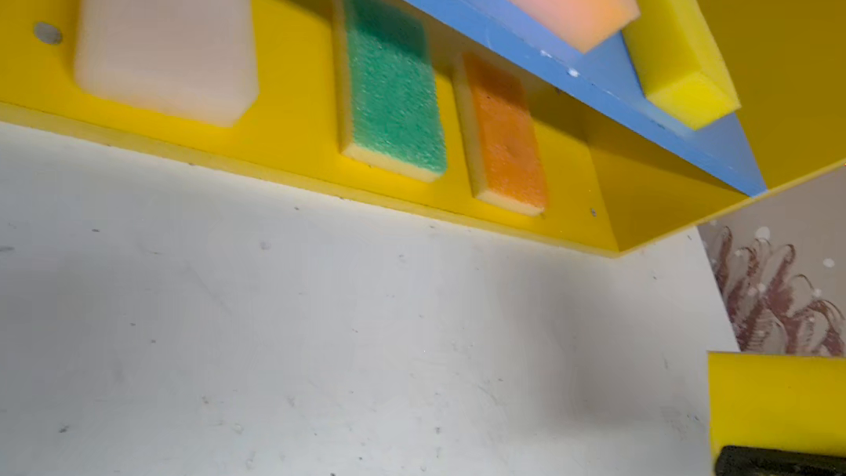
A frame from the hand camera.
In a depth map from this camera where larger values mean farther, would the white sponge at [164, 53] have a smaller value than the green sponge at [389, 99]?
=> Yes
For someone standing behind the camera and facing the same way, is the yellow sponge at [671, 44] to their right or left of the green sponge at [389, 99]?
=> Right
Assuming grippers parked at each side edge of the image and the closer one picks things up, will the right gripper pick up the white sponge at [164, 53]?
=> No
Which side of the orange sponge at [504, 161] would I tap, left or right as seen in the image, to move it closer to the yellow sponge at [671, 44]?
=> Left
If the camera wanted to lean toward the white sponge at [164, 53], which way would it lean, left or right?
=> Left
